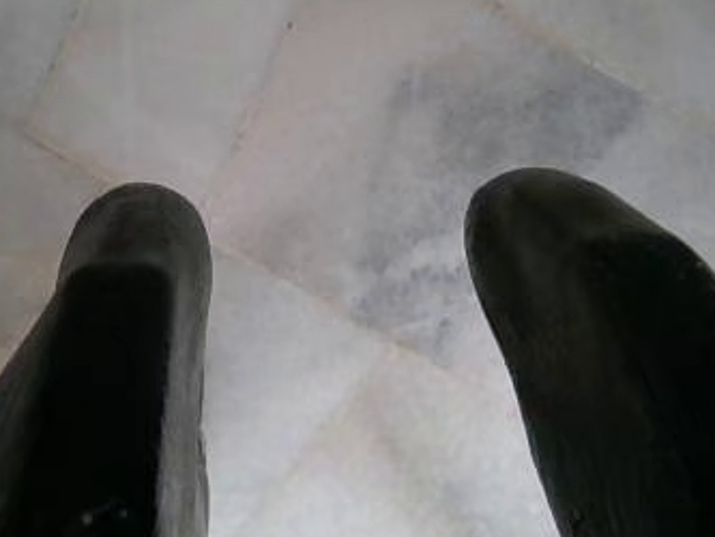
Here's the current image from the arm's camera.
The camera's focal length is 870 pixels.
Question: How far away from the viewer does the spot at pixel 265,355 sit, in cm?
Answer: ~64.7 cm.

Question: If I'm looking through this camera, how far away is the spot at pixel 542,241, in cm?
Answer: ~8.8 cm.

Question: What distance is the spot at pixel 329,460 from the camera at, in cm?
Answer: ~65.7 cm.

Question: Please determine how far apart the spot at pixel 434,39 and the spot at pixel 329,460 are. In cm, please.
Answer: ~32.3 cm.

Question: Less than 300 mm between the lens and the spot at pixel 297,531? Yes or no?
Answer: No.

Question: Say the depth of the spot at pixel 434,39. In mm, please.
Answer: ~654 mm.

